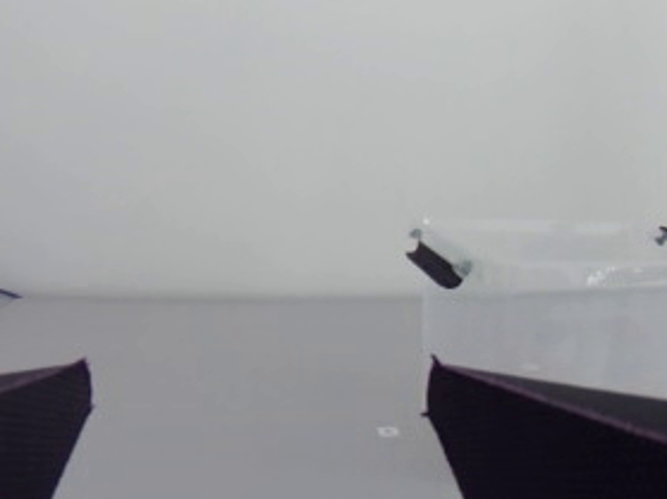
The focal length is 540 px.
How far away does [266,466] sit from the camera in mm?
396

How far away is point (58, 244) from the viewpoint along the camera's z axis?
2.411ft

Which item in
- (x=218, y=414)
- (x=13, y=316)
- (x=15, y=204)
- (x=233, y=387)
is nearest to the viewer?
(x=218, y=414)

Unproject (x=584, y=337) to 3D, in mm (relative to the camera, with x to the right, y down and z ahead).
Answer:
(181, 63, 355)

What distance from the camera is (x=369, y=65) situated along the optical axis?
2.511 ft

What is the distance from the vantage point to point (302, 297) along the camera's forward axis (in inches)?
32.33

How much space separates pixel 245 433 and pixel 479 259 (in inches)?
9.81

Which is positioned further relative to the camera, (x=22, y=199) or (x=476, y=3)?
(x=476, y=3)

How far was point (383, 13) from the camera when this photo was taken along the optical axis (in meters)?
0.75

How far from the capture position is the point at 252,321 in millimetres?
712

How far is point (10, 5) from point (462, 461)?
843 mm

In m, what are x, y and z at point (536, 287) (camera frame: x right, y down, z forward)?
(0.127, 0.024, 0.321)

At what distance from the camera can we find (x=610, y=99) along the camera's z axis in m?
0.85

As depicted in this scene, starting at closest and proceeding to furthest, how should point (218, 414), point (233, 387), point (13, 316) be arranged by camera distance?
point (218, 414) < point (233, 387) < point (13, 316)

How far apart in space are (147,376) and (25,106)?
45.6 centimetres

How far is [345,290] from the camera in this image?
2.727ft

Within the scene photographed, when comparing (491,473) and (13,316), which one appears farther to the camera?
(13,316)

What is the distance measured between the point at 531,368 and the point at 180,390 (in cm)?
33.0

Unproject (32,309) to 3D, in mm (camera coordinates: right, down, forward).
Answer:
(-430, 89, 690)

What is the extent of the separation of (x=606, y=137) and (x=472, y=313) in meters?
0.69

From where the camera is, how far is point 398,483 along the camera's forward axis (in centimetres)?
38.3

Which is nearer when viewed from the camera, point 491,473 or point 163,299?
point 491,473

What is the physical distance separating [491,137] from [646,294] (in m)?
0.52
